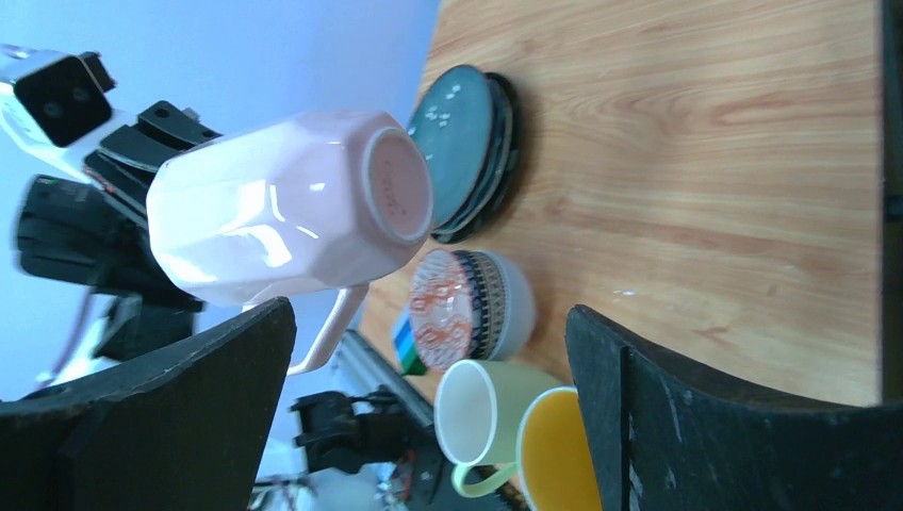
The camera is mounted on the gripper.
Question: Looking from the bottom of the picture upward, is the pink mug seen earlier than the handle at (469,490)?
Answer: no

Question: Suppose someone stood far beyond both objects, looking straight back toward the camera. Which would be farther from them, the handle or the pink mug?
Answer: the pink mug

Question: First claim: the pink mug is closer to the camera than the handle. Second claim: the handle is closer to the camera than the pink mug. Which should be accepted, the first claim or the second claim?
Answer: the first claim

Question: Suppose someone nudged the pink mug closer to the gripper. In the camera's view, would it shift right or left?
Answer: right

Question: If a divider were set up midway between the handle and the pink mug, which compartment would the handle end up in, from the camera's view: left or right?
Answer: right

